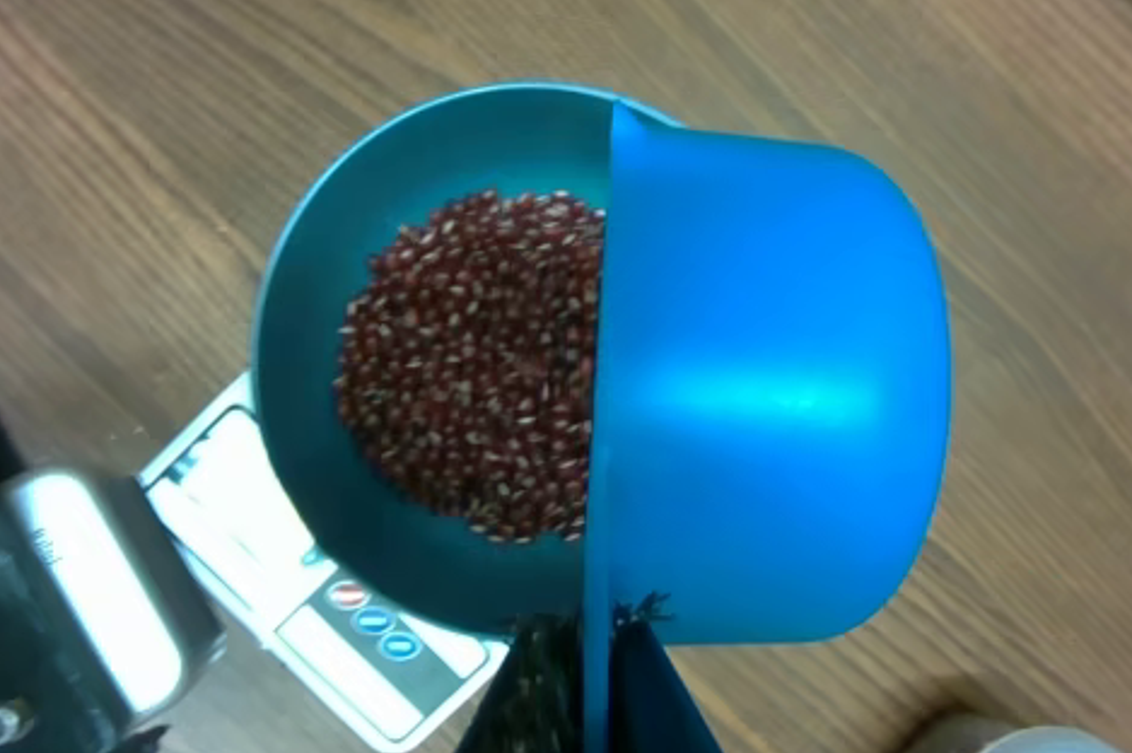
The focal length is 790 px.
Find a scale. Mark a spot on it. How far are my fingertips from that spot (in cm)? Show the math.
Where the fingertips would meet: pixel (604, 655), depth ~ 9.5 cm
Scale: pixel (389, 669), depth ~ 30.9 cm
Forward = object depth - fingertip depth = 30.9 - 9.5 = 21.4 cm
Right of the fingertips ~ -8.6 cm
Down from the fingertips ~ 8.5 cm
Straight-line distance = sqrt(forward**2 + right**2 + down**2) = sqrt(21.4**2 + (-8.6)**2 + 8.5**2) = 24.6 cm
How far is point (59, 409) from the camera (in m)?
0.312
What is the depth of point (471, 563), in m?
0.269
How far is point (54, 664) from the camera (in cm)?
10.8
